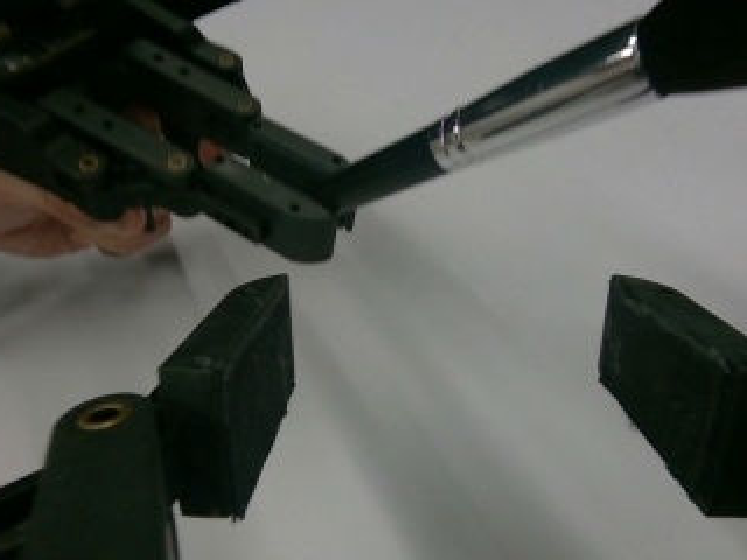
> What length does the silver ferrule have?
It measures roughly 4.3 cm.
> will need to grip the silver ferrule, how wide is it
roughly 1.2 cm
